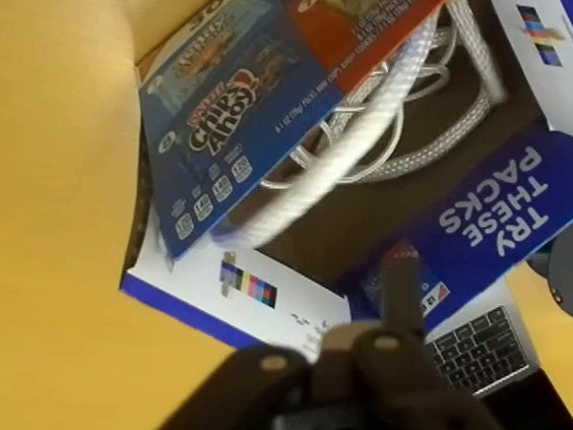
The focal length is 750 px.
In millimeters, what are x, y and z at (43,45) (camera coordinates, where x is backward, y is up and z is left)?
(-545, 119, 168)

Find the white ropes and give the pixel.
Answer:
(375, 120)

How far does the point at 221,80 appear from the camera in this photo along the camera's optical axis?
0.43 meters

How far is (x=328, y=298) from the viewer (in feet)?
1.54

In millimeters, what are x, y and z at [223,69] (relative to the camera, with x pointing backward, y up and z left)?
(-436, 84, 36)

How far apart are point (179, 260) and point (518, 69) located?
0.916 feet

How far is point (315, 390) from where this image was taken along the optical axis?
4.73 inches

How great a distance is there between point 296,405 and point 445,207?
379mm

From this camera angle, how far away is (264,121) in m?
0.37

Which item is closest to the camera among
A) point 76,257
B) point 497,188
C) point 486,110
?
point 497,188

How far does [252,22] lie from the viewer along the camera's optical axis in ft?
1.47

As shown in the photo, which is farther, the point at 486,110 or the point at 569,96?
the point at 486,110

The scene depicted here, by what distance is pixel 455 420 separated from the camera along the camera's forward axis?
9.6cm

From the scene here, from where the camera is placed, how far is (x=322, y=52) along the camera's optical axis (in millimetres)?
364

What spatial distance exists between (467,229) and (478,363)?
377 millimetres

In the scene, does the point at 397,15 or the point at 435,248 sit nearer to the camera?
the point at 397,15

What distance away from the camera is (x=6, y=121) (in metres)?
0.57

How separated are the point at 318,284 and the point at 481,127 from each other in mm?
166
